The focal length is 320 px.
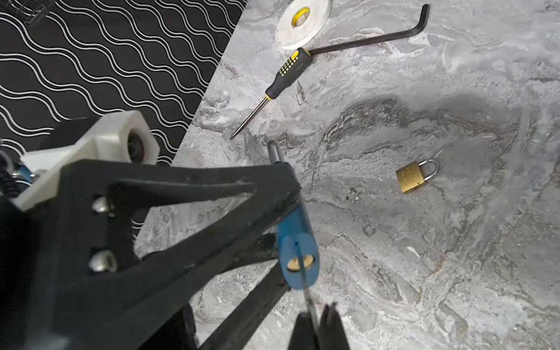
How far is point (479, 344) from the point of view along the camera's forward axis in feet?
0.773

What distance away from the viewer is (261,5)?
2.232ft

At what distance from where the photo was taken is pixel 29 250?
0.333 ft

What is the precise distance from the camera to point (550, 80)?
25.7 cm

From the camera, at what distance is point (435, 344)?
0.256 m

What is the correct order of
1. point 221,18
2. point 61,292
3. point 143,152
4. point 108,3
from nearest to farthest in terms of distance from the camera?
point 61,292, point 143,152, point 108,3, point 221,18

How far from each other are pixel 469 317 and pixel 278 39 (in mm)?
488

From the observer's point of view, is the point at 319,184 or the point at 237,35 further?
the point at 237,35

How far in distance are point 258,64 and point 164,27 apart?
0.247 metres

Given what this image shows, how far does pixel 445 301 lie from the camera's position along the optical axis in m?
0.261

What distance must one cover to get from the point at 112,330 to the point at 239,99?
53.5 centimetres

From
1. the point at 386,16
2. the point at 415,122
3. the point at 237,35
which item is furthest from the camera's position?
the point at 237,35

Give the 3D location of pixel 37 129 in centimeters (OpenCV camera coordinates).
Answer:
(-40.0, -7.4, 57.9)

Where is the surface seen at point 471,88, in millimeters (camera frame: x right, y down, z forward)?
(200, -85, 305)

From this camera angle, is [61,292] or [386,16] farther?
[386,16]

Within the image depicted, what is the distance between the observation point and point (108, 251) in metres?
0.100

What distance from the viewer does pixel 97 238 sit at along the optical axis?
0.334 ft

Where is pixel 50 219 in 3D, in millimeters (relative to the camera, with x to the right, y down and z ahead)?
(-68, 12, 106)

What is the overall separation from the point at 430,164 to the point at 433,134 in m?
0.033

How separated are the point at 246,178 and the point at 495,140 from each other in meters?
0.262

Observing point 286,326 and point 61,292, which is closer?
point 61,292

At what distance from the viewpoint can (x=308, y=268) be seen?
130 millimetres
